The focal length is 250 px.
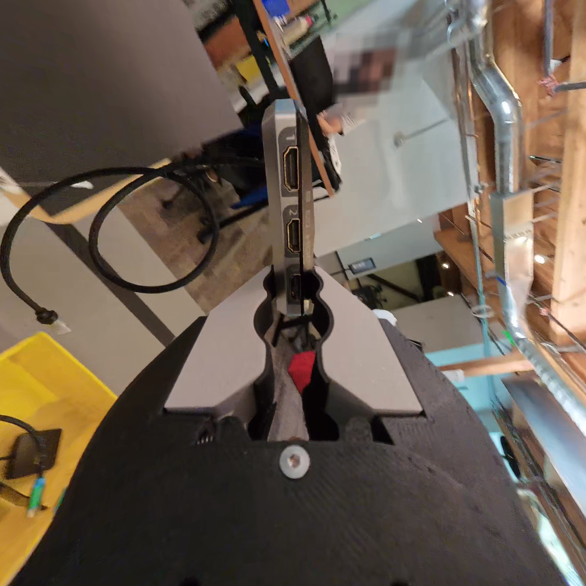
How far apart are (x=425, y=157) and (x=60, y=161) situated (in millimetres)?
4753

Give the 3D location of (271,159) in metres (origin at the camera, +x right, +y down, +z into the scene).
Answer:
(-0.008, -0.051, 0.095)

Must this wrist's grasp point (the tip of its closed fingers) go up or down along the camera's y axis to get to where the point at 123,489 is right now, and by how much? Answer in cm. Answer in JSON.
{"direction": "down", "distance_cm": 5.3}

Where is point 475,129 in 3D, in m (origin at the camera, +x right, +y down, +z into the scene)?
(2.511, -2.247, 3.386)

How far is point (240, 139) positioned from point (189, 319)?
176.1 cm

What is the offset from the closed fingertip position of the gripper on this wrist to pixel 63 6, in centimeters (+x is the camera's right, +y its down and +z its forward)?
(-31.5, -37.6, 18.3)

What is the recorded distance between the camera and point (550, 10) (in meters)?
1.786

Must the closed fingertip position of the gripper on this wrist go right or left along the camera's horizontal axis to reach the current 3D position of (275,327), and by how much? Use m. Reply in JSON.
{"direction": "left", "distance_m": 0.202}

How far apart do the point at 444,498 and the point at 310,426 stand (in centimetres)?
58.6

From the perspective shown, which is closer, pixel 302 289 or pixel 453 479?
pixel 453 479

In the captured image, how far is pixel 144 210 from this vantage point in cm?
161.3

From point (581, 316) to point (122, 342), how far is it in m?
4.670

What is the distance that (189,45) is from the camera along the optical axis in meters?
0.474

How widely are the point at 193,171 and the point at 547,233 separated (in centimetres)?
457.7

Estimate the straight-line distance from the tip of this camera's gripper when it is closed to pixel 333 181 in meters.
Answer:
1.661

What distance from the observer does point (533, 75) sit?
9.062 ft

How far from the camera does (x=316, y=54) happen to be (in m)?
1.352

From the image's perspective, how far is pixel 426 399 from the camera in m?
0.066

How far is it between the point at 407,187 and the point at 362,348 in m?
4.909

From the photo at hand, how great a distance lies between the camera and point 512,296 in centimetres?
327.6

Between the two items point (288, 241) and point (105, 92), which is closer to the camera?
point (288, 241)

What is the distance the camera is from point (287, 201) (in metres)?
0.101

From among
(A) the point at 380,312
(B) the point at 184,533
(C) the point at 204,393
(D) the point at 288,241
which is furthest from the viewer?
(A) the point at 380,312

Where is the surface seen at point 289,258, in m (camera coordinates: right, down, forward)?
(-0.002, -0.016, 0.114)

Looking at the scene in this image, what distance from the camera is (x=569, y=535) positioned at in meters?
4.369

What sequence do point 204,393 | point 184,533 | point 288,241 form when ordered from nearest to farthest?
point 184,533
point 204,393
point 288,241

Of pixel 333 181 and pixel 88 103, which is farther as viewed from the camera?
pixel 333 181
